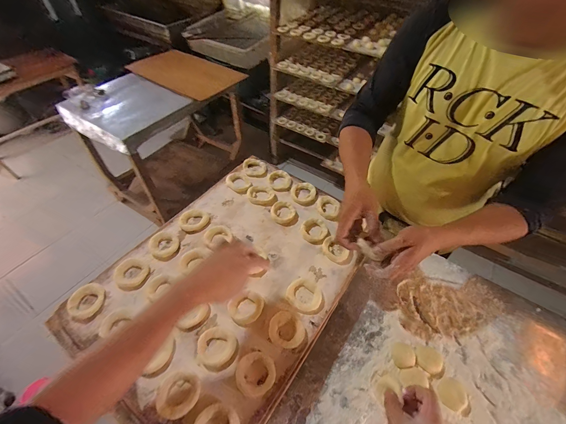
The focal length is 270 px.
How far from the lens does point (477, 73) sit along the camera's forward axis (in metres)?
0.505

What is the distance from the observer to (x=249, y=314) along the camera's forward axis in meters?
0.503

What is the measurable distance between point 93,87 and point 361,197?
1765 mm

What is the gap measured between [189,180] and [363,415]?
6.357 ft

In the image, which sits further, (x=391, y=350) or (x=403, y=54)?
(x=403, y=54)

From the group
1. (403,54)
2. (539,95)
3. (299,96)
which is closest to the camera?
(539,95)

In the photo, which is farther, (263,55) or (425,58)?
(263,55)

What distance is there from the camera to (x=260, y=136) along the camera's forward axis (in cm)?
215.0

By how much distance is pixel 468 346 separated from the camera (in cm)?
52.3

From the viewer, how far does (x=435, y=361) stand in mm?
496

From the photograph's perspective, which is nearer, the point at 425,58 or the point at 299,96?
the point at 425,58

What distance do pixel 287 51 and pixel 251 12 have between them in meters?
0.738

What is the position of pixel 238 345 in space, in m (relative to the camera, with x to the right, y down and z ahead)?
(-0.078, 0.235, 0.469)

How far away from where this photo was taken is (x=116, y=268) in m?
0.546

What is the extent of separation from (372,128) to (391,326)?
0.479 meters

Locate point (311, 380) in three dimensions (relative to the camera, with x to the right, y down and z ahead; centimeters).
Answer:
(5.2, 31.2, 49.0)

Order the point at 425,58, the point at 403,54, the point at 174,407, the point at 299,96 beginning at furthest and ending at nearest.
the point at 299,96 > the point at 403,54 > the point at 425,58 > the point at 174,407

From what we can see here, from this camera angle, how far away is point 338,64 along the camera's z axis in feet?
5.488

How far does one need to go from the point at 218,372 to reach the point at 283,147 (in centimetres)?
201.4

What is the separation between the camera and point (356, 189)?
1.708 ft

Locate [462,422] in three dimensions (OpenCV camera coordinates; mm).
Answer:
(299, 352, 443)

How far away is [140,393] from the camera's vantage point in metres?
0.421

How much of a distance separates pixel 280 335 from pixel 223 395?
12.7 centimetres
